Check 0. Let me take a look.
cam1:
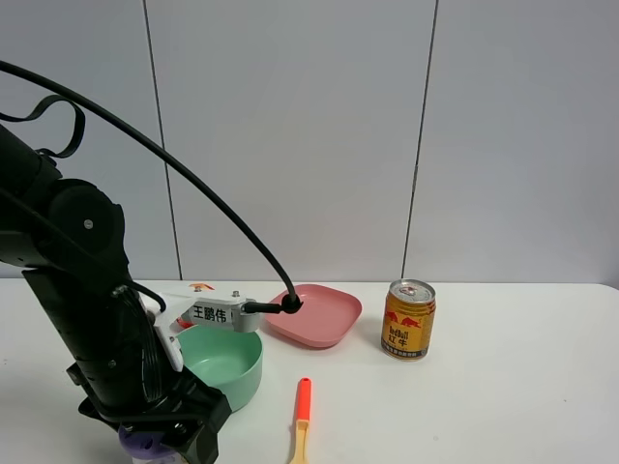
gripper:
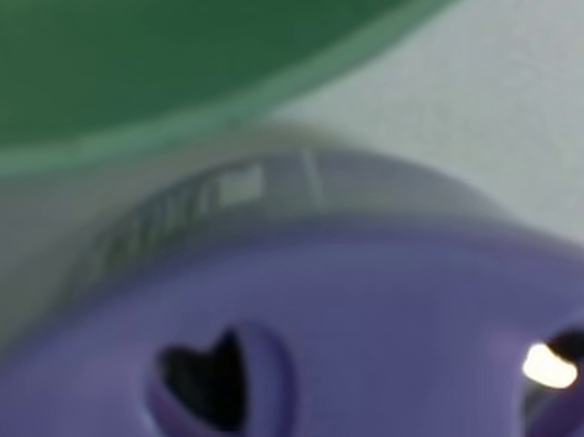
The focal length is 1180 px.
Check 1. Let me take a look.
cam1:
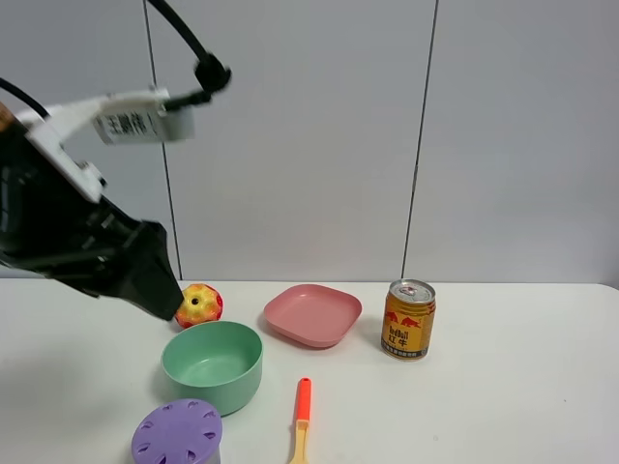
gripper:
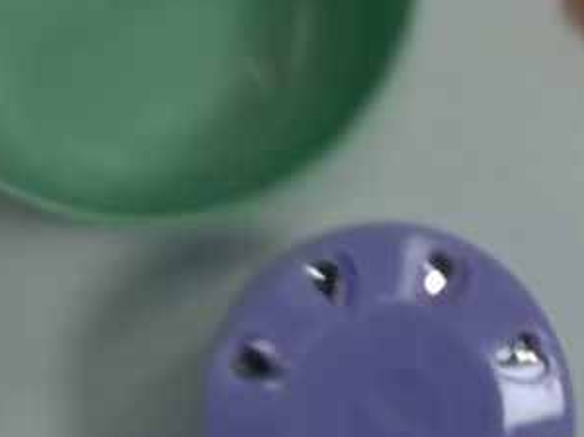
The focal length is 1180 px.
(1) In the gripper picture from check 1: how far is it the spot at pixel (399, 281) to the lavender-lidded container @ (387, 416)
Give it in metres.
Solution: That's roughly 0.025 m.
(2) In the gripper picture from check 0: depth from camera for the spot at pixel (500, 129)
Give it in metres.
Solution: Its depth is about 0.124 m.
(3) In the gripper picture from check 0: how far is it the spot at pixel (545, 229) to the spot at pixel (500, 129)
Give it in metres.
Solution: Looks like 0.013 m.
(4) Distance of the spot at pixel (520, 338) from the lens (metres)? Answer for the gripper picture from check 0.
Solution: 0.072 m from the camera.
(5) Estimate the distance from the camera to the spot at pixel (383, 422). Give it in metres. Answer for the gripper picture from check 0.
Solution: The camera is 0.072 m from the spot at pixel (383, 422).
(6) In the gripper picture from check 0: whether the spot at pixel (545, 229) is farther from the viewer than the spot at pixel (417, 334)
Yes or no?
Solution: yes
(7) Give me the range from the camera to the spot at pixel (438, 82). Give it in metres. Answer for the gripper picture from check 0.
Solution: Its depth is about 0.122 m.
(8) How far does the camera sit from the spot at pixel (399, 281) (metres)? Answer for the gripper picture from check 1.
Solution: 0.226 m, roughly.
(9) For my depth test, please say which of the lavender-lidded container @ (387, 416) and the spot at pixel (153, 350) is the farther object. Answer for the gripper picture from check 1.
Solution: The spot at pixel (153, 350) sits farther back.
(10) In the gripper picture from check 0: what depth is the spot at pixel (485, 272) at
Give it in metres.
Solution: Roughly 0.071 m from the viewpoint.
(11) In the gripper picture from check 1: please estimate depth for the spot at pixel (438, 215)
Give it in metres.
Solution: It's about 0.289 m away.
